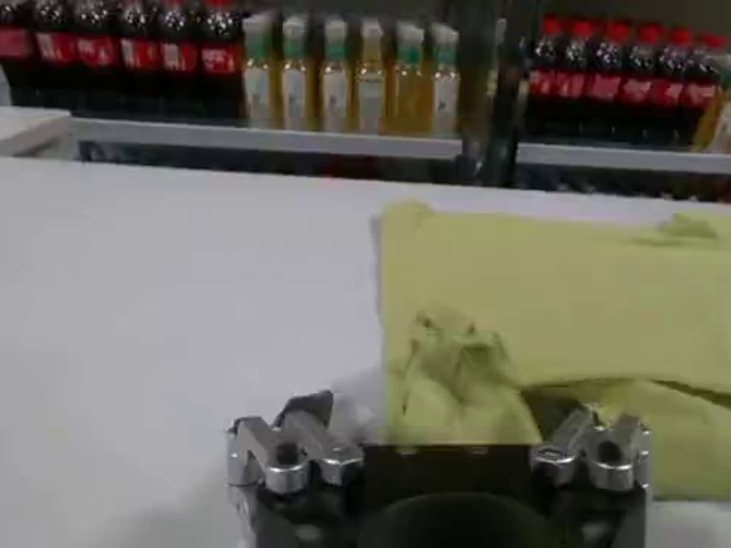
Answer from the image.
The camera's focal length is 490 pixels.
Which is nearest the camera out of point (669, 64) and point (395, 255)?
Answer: Point (395, 255).
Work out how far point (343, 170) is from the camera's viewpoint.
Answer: 45.3 inches.
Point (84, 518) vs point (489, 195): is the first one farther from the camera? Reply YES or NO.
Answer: NO.
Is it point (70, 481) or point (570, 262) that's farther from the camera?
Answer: Point (570, 262).
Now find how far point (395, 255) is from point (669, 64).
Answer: 37.5 inches.
